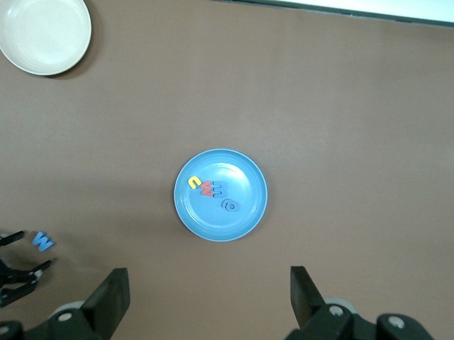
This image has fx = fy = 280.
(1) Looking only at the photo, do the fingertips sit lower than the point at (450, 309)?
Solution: no
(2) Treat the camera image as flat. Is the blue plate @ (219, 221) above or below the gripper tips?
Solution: above
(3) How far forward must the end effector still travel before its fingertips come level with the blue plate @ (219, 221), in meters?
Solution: 0.428
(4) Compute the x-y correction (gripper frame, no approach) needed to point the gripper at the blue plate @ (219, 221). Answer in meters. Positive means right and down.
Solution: -0.005, 0.100
